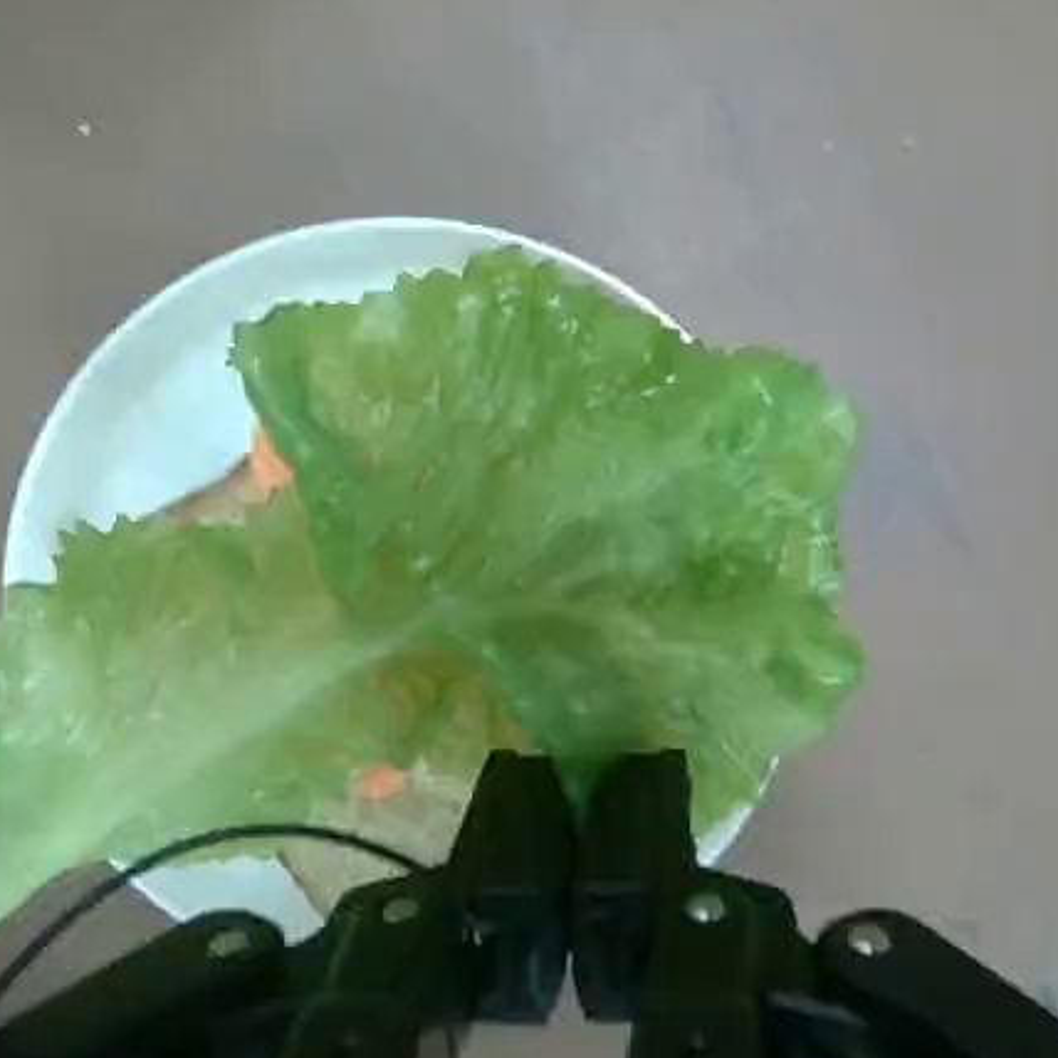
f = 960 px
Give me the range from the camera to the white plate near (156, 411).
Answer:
about 8.6 inches
